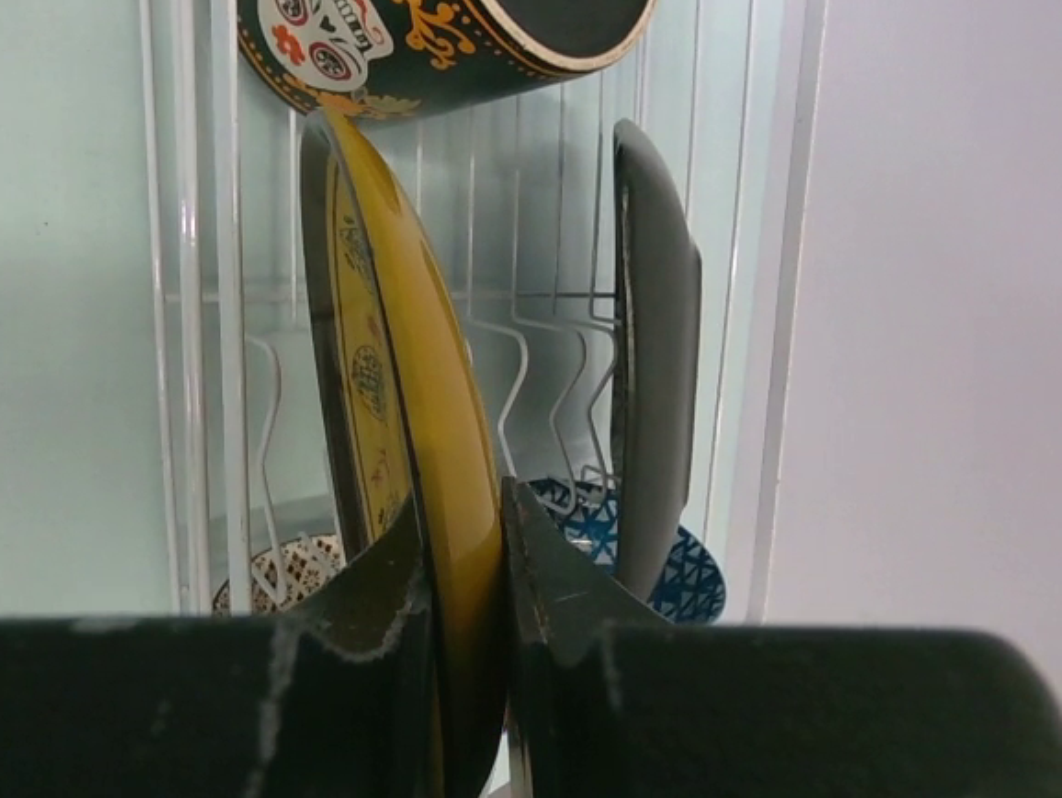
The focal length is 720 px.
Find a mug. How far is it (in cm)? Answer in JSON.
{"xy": [373, 41], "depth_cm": 20.7}
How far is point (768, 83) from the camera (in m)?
0.523
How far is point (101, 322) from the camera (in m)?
0.247
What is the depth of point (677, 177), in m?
0.458
